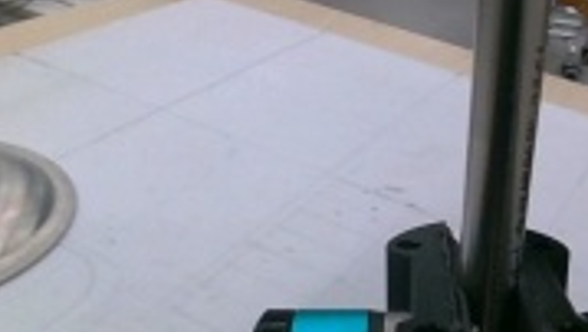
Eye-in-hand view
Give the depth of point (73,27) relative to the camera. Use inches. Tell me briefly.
The distance between the lens and point (73,27) is 23.1 inches.
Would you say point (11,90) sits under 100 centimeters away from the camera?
yep
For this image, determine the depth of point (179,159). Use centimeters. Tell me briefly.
The camera is separated from point (179,159) by 42.5 centimeters.
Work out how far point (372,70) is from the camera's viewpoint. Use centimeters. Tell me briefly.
Point (372,70) sits 55.1 centimeters from the camera.
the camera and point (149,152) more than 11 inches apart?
yep
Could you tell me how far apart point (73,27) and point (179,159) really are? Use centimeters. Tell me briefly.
In the real scene, point (73,27) and point (179,159) are separated by 21.3 centimeters, point to point.
